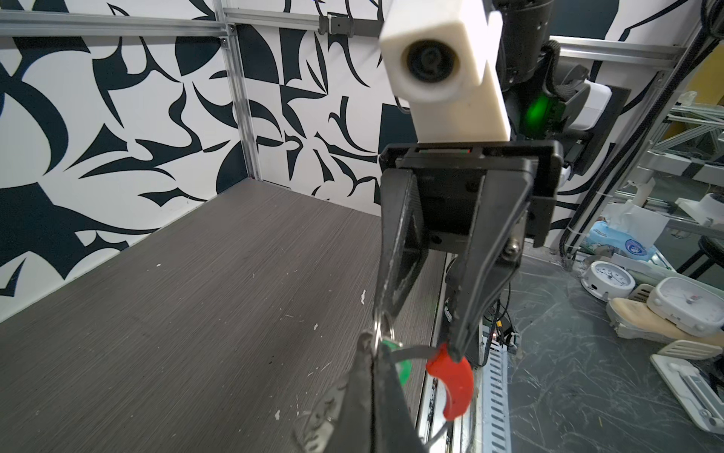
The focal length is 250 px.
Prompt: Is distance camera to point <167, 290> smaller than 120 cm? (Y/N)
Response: Y.

